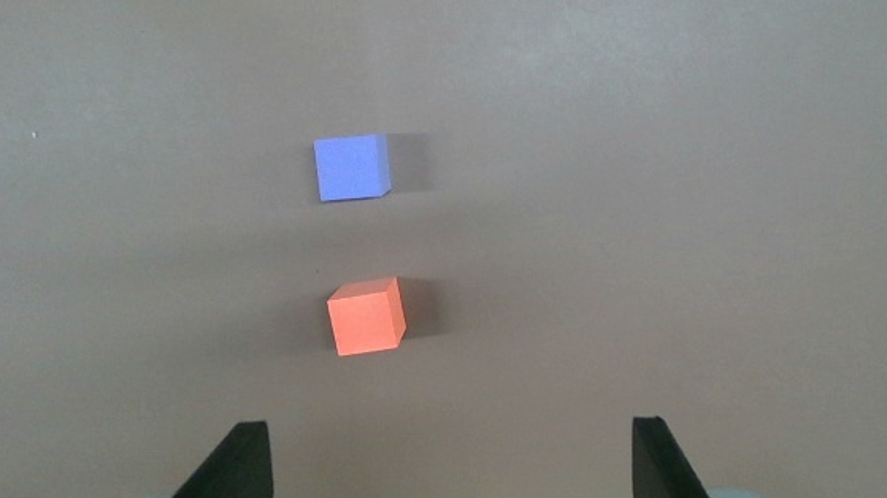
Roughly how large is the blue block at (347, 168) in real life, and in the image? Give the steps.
Physical size ≈ 6.7 cm
Opposite edges: (318, 171), (388, 164)
Size in pixels = √((388 - 318)² + (171 - 164)²) = 70 px
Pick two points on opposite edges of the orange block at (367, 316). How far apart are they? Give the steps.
Physical size ≈ 7.2 cm
Opposite edges: (332, 323), (402, 310)
Size in pixels = √((402 - 332)² + (323 - 310)²) = 71 px
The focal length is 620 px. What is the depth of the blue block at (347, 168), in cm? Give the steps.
Depth = focal length × physical size / size in pixels = 620 × 6.7 / 70 = 59.3 cm
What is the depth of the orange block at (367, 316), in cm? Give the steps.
Depth = focal length × physical size / size in pixels = 620 × 7.2 / 71 = 62.9 cm
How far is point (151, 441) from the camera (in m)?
0.718
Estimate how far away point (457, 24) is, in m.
0.634
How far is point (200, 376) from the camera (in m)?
0.703
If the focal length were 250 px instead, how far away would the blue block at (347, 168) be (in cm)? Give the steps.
Depth = focal length × physical size / size in pixels = 250 × 6.7 / 70 = 23.9 cm
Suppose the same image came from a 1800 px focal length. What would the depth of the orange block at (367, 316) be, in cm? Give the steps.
Depth = focal length × physical size / size in pixels = 1800 × 7.2 / 71 = 182.5 cm
